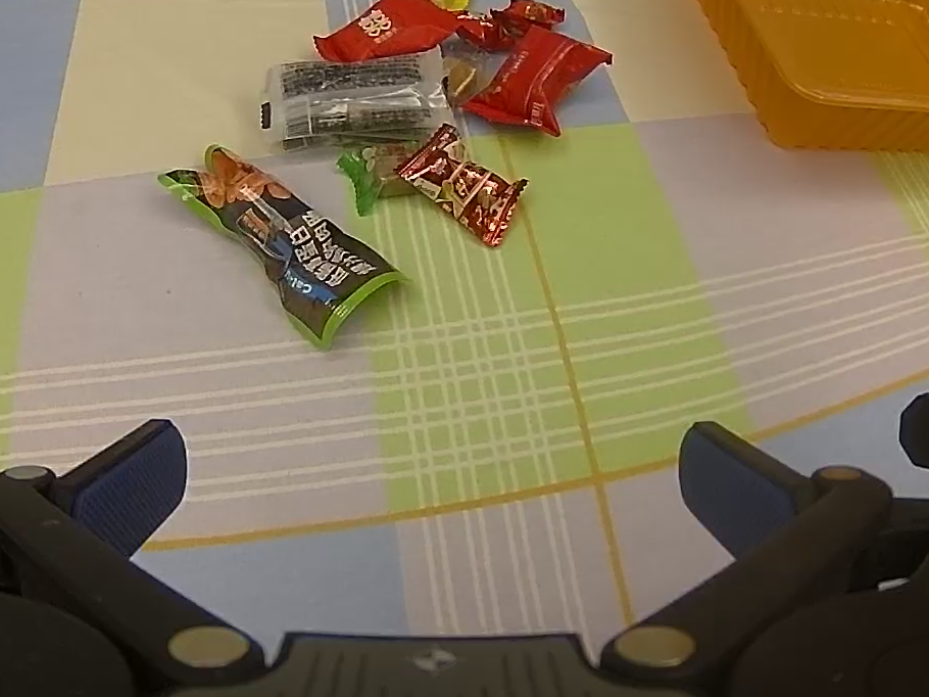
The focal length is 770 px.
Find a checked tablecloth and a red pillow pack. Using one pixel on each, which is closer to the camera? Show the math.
Checked tablecloth: at (555, 333), depth ≈ 31.1 cm
Red pillow pack: at (535, 80), depth ≈ 35.7 cm
Comparison: 31.1 < 35.7
Closer: checked tablecloth
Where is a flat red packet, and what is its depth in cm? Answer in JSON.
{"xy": [394, 29], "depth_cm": 37.4}
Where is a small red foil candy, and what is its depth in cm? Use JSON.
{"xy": [466, 187], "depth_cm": 33.1}
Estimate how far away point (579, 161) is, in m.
0.367
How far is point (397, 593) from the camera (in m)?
0.245
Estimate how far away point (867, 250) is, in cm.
35.0
